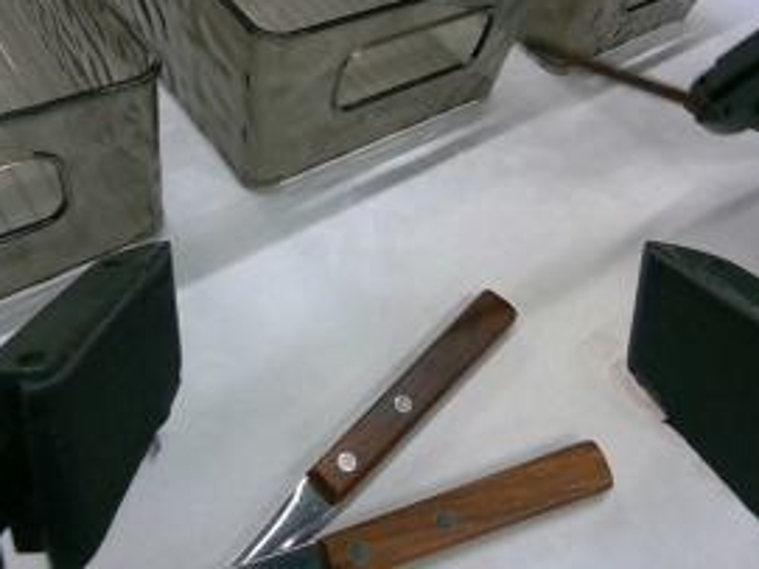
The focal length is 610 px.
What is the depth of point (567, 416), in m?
0.216
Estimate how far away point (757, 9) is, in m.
0.440
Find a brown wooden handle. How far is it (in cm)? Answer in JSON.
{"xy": [567, 477], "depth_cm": 19.2}
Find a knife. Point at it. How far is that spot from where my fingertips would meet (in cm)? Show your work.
Where the fingertips would meet: pixel (410, 273), depth ≈ 11.4 cm
Knife: pixel (413, 393), depth ≈ 20.0 cm
Ahead = object depth − fingertip depth = 20.0 − 11.4 = 8.6 cm
Right of the fingertips ≈ 0.8 cm
Down from the fingertips ≈ 4.5 cm
Total distance = √(ahead² + right² + down²) = √(8.6² + 0.8² + 4.5²) = 9.7 cm
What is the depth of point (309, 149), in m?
0.250
